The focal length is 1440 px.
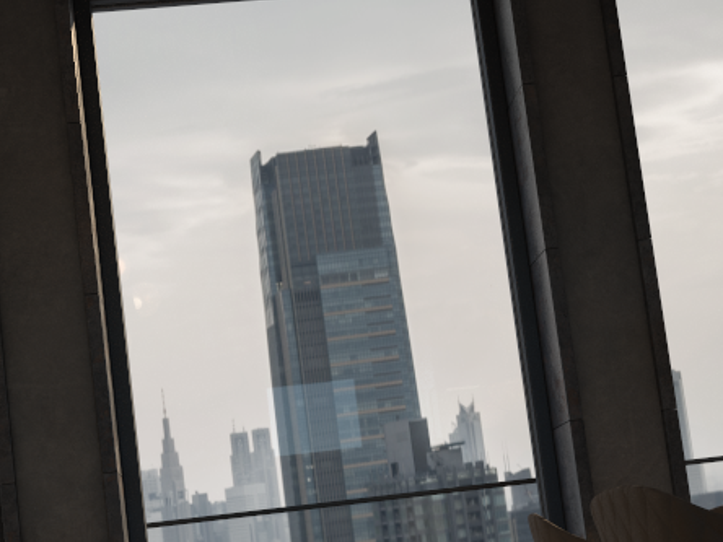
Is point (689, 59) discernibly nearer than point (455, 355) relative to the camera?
No

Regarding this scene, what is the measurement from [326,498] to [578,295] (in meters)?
1.13

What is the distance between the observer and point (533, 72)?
5.15m

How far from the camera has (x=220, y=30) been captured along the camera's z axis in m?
5.39

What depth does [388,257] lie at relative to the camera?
5253 mm

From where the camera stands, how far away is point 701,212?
5409 millimetres

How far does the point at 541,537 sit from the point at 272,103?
8.93ft

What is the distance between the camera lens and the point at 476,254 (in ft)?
17.3

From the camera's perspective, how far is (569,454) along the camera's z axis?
492 centimetres

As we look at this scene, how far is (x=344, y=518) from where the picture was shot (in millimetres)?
5018

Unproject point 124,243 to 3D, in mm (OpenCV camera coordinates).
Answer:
(-845, -95, 5173)

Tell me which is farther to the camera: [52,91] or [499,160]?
[499,160]

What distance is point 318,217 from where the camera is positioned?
17.3 feet

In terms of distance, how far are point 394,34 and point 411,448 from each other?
154 centimetres

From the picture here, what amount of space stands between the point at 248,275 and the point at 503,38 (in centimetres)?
127

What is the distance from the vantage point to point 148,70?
5.33 meters

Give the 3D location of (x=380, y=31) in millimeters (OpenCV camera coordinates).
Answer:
(70, -878, 5452)

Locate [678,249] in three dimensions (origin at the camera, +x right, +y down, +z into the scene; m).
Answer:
(1.17, -0.07, 5.36)

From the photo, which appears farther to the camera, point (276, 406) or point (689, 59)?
point (689, 59)

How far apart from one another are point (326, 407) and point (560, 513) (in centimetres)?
92

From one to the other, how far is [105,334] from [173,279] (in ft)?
1.26
